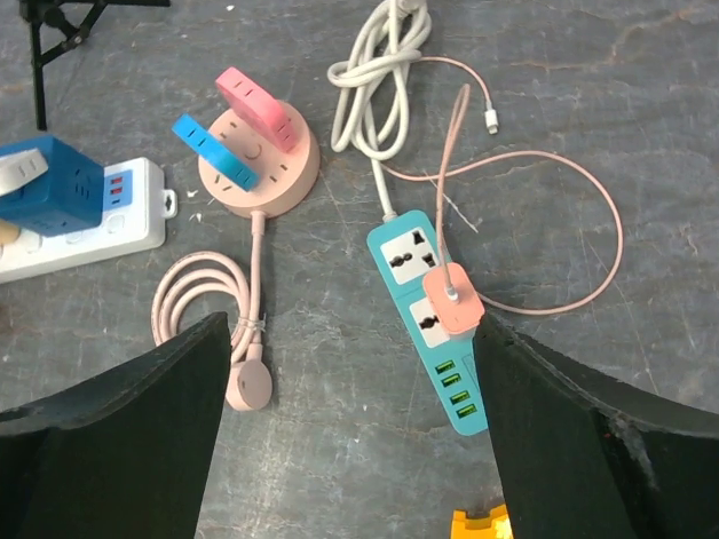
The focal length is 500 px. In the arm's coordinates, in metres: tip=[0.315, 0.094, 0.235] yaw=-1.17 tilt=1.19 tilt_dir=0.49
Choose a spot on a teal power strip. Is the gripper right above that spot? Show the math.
Teal power strip: pixel (401, 242)
Spot straight below the gripper: (424, 376)
Gap right in the picture ~ -0.010 m
Gap up in the picture ~ 0.093 m
Picture right, in the arm's axes = (cos(yaw), sin(yaw)) = (cos(-1.17), sin(-1.17)) = (0.390, -0.921)
Picture up, in the arm's axes = (-sin(yaw), cos(yaw)) = (0.921, 0.390)
Move = gap right * picture right + gap up * picture up = -0.010 * (0.390, -0.921) + 0.093 * (0.921, 0.390) = (0.082, 0.045) m
Goal = tip + move = (0.315, 0.094) + (0.082, 0.045) = (0.397, 0.139) m
Length of the move = sqrt(0.082**2 + 0.045**2) = 0.094 m
Lined up (within 0.02 m)? 0.094 >= 0.02, so no
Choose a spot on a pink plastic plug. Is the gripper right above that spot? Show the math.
Pink plastic plug: pixel (458, 310)
Spot straight below the gripper: (424, 376)
Gap right in the picture ~ 0.028 m
Gap up in the picture ~ 0.033 m
Picture right, in the arm's axes = (cos(yaw), sin(yaw)) = (cos(-1.17), sin(-1.17)) = (0.390, -0.921)
Picture up, in the arm's axes = (-sin(yaw), cos(yaw)) = (0.921, 0.390)
Move = gap right * picture right + gap up * picture up = 0.028 * (0.390, -0.921) + 0.033 * (0.921, 0.390) = (0.041, -0.013) m
Goal = tip + move = (0.315, 0.094) + (0.041, -0.013) = (0.356, 0.081) m
Length of the move = sqrt(0.041**2 + (-0.013)**2) = 0.043 m
Lined up (within 0.02 m)? 0.043 >= 0.02, so no
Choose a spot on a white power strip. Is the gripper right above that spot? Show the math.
White power strip: pixel (37, 255)
Spot straight below the gripper: (424, 376)
Gap right in the picture ~ -0.333 m
Gap up in the picture ~ 0.105 m
Picture right, in the arm's axes = (cos(yaw), sin(yaw)) = (cos(-1.17), sin(-1.17)) = (0.390, -0.921)
Picture up, in the arm's axes = (-sin(yaw), cos(yaw)) = (0.921, 0.390)
Move = gap right * picture right + gap up * picture up = -0.333 * (0.390, -0.921) + 0.105 * (0.921, 0.390) = (-0.033, 0.348) m
Goal = tip + move = (0.315, 0.094) + (-0.033, 0.348) = (0.282, 0.442) m
Length of the move = sqrt((-0.033)**2 + 0.348**2) = 0.350 m
Lined up (within 0.02 m)? 0.350 >= 0.02, so no
